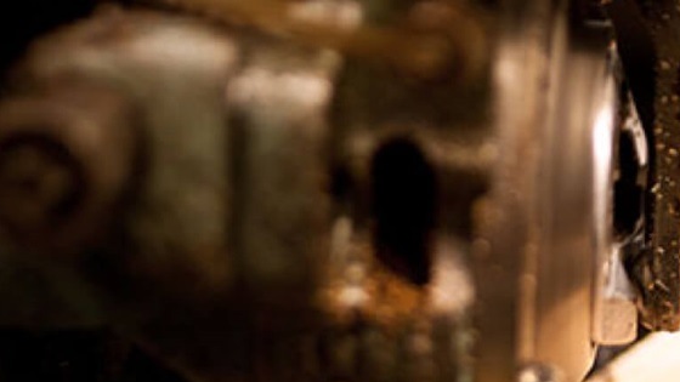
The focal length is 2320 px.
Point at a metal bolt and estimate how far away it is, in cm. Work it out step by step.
Pixel: (56, 164)
Edges: (6, 233), (111, 90)
Apparent span = √((111 − 6)² + (233 − 90)²) = 177 px
Physical span ≈ 3.3 cm
Distance = focal length × physical span / apparent span = 2320 × 3.3 / 177 = 43.3 cm
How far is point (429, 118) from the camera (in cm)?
43.7
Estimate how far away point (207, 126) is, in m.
0.433
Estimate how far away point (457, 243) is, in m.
0.442
